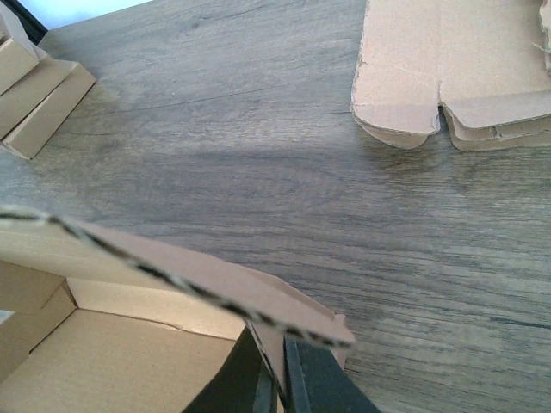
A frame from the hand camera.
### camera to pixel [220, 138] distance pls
About 11.9 inches

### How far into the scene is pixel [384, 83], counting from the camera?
About 9.8 inches

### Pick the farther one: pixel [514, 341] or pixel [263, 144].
Pixel [263, 144]

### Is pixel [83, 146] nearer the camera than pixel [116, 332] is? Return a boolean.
False

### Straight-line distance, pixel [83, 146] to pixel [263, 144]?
About 9.3 inches

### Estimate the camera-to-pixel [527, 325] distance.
About 6.3 inches

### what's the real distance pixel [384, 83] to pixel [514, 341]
About 7.2 inches

